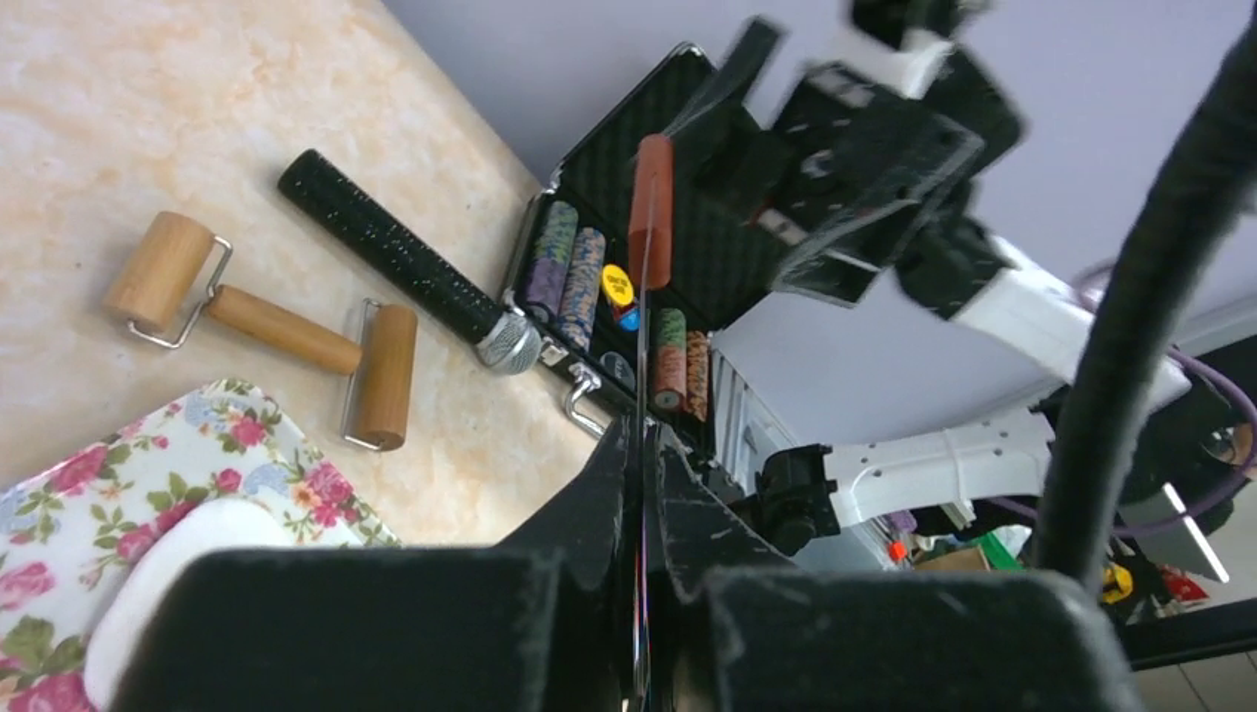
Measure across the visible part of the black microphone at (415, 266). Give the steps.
True size: about 22.7 cm
Opposite edges: (293, 163), (531, 364)
Size in pixels = sqrt((531 - 293)^2 + (364 - 163)^2) = 312 px
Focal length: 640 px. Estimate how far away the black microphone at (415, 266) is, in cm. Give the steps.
Depth = focal length * true size / size in pixels = 640 * 22.7 / 312 = 46.6 cm
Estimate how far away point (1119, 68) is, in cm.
62.8
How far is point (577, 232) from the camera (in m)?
0.71
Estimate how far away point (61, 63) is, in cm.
38.6
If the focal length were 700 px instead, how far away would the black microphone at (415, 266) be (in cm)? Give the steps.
Depth = focal length * true size / size in pixels = 700 * 22.7 / 312 = 50.9 cm
